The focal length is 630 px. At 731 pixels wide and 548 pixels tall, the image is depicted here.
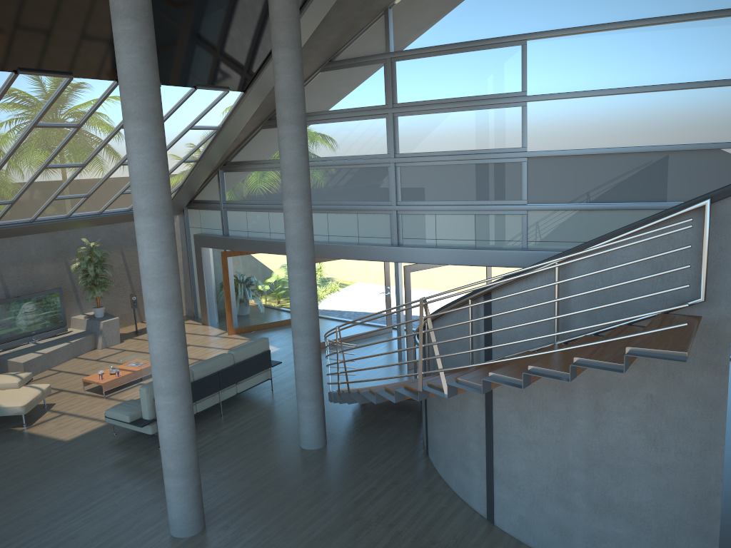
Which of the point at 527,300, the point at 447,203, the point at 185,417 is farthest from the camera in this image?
the point at 447,203

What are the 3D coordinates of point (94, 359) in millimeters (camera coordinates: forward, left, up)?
(13429, 5747, -1810)

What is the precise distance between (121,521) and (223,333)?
7.92 m

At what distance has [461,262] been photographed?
1113 centimetres

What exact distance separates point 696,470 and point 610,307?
1.47m

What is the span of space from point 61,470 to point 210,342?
593 cm

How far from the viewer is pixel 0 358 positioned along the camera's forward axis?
12585mm

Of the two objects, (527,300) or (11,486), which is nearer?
(527,300)

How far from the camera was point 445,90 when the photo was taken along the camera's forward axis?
36.1 ft

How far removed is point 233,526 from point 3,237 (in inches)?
339

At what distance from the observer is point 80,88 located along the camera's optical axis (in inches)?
358

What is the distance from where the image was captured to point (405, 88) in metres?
11.4

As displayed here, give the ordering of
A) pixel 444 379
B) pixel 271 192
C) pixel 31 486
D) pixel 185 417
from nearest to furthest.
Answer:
pixel 444 379 → pixel 185 417 → pixel 31 486 → pixel 271 192

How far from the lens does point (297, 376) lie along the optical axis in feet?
28.3

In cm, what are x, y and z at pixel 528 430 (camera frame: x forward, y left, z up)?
(617, -159, -153)

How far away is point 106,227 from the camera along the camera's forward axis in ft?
50.5

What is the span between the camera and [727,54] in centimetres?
914

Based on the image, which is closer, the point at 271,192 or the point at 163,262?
the point at 163,262

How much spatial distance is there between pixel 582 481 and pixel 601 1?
738 centimetres

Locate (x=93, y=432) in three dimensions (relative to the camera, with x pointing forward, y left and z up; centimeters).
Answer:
(967, 416, -243)

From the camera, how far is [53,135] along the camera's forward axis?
32.7ft

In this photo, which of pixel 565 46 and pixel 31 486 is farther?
pixel 565 46

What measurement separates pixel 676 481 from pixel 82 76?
28.6 ft
